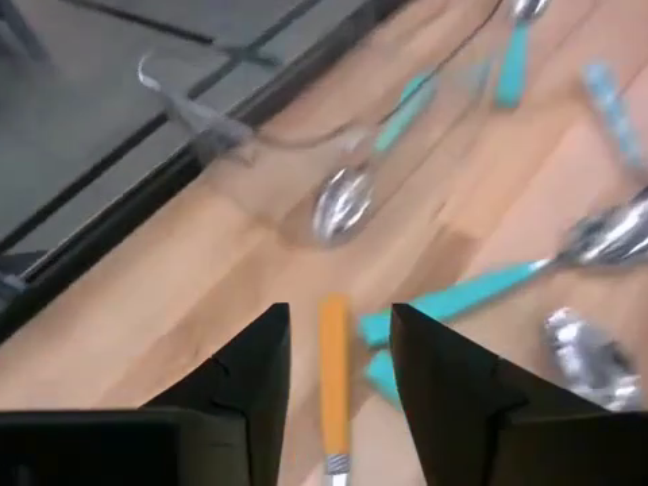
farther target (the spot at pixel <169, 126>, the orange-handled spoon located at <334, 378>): The spot at pixel <169, 126>
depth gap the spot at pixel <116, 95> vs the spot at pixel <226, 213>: 172.2cm
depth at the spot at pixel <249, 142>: 39.1cm
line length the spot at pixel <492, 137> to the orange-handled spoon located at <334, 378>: 23.2cm
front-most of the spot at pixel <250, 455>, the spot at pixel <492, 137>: The spot at pixel <250, 455>
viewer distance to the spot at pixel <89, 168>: 177.0cm
